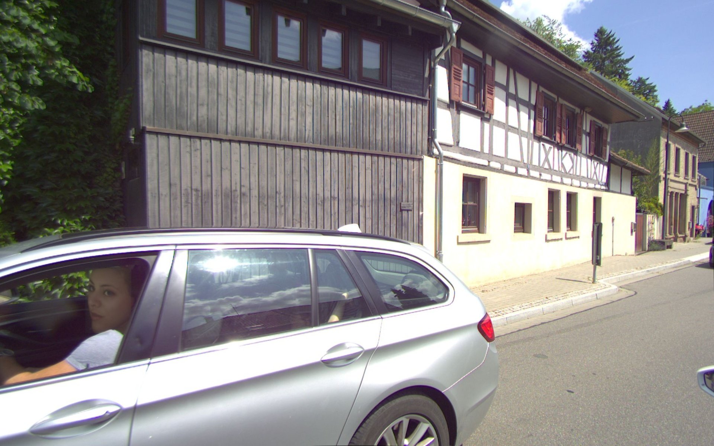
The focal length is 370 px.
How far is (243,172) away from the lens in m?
5.14

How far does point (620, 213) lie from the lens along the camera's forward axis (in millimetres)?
16031

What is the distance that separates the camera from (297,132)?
18.4 feet

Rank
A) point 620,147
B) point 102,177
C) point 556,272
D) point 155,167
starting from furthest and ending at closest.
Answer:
1. point 620,147
2. point 556,272
3. point 102,177
4. point 155,167

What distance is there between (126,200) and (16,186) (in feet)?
4.50

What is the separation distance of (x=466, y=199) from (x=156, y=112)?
19.6 feet

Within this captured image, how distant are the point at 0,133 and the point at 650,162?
2742 centimetres

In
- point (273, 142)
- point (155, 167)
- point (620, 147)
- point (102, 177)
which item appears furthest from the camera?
point (620, 147)

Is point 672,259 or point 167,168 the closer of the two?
point 167,168

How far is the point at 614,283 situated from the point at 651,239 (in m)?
13.7

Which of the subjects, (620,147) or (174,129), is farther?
(620,147)

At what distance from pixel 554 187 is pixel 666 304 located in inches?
189

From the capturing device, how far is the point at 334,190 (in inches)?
231

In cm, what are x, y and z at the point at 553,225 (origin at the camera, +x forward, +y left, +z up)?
(1108, -586, 0)

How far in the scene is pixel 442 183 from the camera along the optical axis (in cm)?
716

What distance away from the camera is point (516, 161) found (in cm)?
945

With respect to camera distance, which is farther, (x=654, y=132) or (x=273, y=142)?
(x=654, y=132)

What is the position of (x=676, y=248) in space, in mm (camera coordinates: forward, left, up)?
(17636, -15243, -1078)

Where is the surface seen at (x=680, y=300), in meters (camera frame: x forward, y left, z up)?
(7.28, -6.37, -1.42)

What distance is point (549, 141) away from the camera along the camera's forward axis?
11143 millimetres

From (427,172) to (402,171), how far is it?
568 millimetres

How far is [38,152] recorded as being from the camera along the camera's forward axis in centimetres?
546

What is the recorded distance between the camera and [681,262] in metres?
13.2
